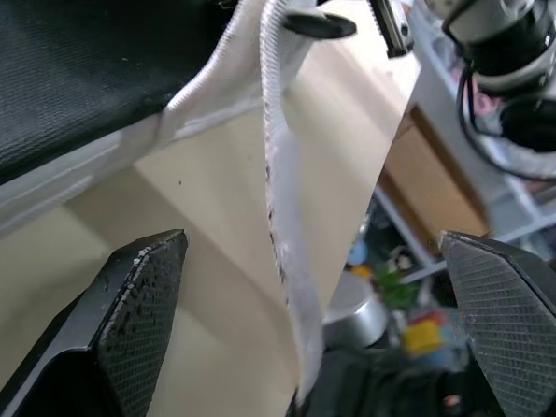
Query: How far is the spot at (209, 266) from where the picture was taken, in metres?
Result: About 0.108 metres
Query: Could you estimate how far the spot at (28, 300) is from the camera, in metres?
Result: About 0.072 metres
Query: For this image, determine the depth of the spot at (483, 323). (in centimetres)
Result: About 8.0 centimetres
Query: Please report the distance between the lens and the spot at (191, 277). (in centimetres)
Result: About 10.2 centimetres
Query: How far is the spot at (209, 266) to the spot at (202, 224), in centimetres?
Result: About 1.3 centimetres
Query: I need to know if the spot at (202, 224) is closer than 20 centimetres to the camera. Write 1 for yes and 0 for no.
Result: 1
